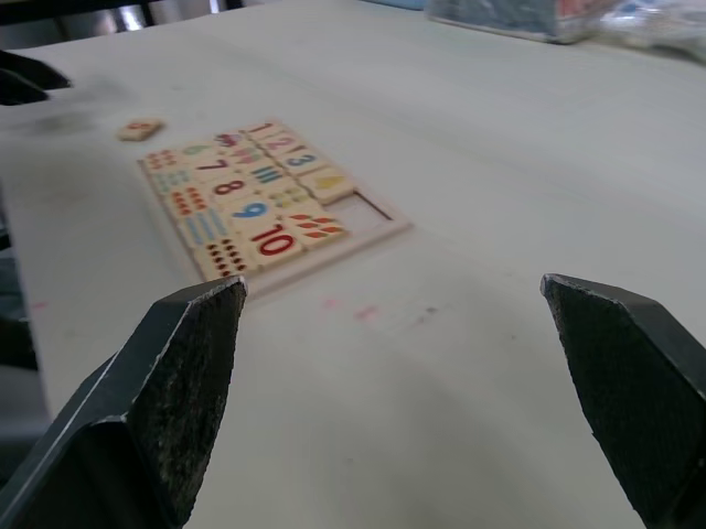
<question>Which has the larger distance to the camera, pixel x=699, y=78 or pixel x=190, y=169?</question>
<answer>Pixel x=699, y=78 is farther.</answer>
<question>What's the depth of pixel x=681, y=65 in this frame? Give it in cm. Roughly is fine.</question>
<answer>Maybe 44 centimetres.</answer>
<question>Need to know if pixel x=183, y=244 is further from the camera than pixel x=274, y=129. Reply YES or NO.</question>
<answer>NO</answer>
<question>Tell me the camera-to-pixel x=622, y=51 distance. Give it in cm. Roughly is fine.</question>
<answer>Close to 48 centimetres.</answer>
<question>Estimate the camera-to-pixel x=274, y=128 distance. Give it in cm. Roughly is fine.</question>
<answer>It's 36 centimetres away.</answer>
